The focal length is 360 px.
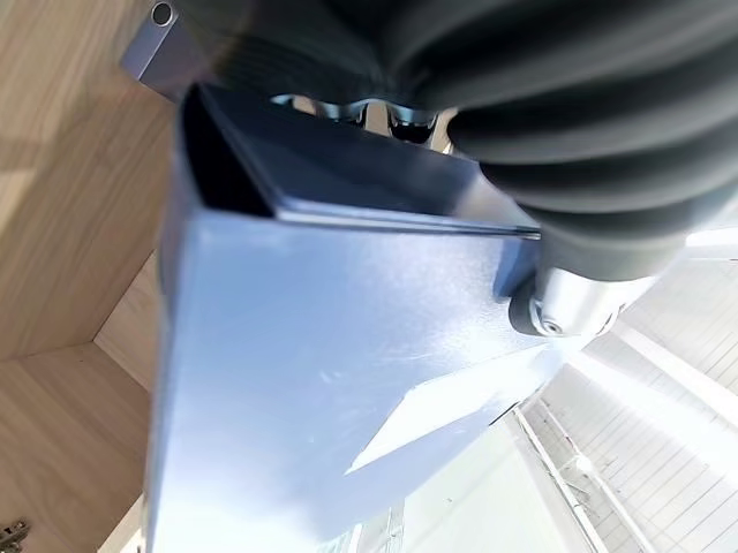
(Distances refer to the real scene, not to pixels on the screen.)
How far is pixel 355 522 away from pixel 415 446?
0.310 ft

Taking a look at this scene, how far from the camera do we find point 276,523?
15.1 centimetres

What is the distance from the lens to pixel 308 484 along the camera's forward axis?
0.444ft

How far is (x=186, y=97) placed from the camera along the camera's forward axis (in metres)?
0.067

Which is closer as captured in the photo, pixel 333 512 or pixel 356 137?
pixel 356 137

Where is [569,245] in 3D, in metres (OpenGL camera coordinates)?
(0.041, 0.011, -0.076)

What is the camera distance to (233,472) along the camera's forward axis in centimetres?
10.0

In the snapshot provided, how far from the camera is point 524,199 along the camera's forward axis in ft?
0.223

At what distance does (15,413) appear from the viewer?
0.467 meters

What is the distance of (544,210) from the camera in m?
0.068

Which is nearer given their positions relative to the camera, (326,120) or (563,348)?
(326,120)

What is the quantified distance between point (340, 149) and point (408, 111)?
1.9cm

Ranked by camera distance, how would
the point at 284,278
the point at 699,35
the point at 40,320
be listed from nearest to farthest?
1. the point at 699,35
2. the point at 284,278
3. the point at 40,320

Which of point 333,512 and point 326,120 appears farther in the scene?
point 333,512

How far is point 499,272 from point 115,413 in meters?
0.671

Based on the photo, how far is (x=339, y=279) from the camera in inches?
2.64

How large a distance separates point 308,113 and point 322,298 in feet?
0.172

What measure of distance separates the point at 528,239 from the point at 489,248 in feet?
0.040

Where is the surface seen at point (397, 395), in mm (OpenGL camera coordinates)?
(7, -33, -118)

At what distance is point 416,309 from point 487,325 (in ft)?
0.127

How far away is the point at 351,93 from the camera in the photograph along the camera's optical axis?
75 mm

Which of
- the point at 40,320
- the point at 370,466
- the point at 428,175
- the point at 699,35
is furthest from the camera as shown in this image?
the point at 40,320

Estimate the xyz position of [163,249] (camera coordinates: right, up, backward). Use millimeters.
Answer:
(-37, 8, -63)
